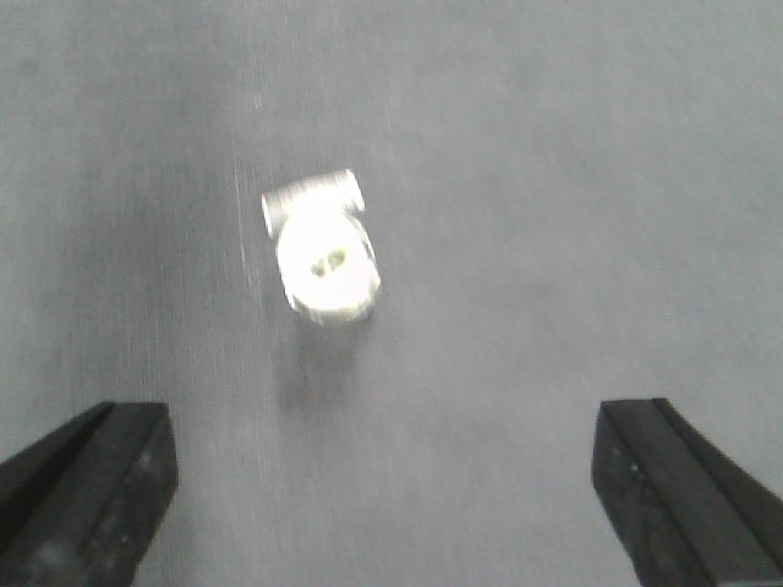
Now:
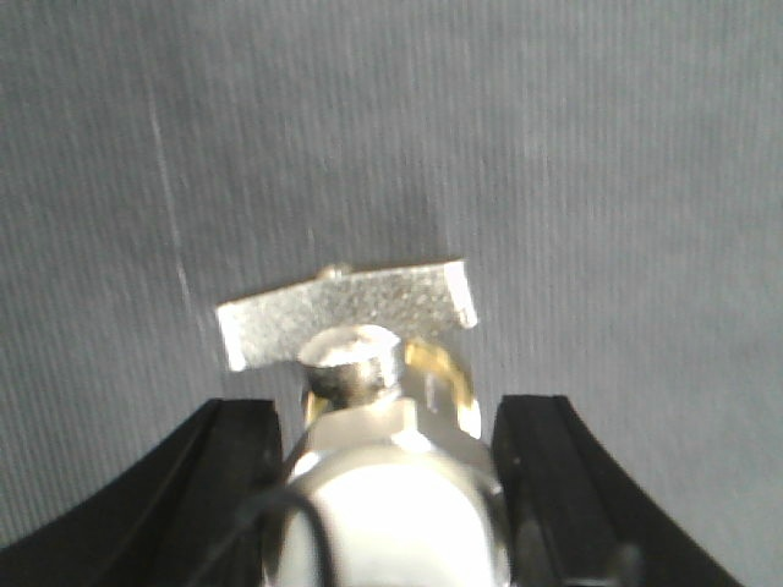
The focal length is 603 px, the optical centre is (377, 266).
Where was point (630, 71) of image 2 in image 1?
[467, 145]
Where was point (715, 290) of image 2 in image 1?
[520, 244]
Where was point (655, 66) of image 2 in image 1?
[477, 143]
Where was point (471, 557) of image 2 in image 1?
[358, 241]
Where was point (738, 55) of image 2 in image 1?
[514, 138]
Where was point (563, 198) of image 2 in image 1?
[442, 201]
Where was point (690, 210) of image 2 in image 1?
[503, 206]
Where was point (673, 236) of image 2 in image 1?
[496, 218]
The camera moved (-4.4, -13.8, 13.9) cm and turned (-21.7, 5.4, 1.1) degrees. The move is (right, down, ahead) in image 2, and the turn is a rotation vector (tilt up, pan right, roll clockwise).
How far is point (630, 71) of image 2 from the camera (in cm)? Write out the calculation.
In image 1: (467, 145)
Lens distortion: small
Without the rotation = (467, 145) rotated by (21.7, -5.4, -1.1) degrees = (414, -125)
Shift in x = 414 - 630 = -216 px
Pixels from centre = 414 - 377 = 37 px
Depth = (focal length × move right - pixels from centre × move ahead) / shift = (603 × (-4.4) - 37 × 13.9) / (-216) = (-2653.2 - 514.3) / (-216) = -3167.5 / (-216) = 14.7 cm
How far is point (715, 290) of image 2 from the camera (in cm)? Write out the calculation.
In image 1: (520, 244)
Lens distortion: small
Without the rotation = (520, 244) rotated by (21.7, -5.4, -1.1) degrees = (468, 0)
Shift in y = 0 - 290 = -290 px
Pixels from centre = 0 - 266 = -266 px
Depth = (focal length × move down - pixels from centre × move ahead) / shift = (603 × (-13.8) - (-266) × 13.9) / (-290) = (-8321.4 - (-3697.4)) / (-290) = -4624 / (-290) = 15.9 cm
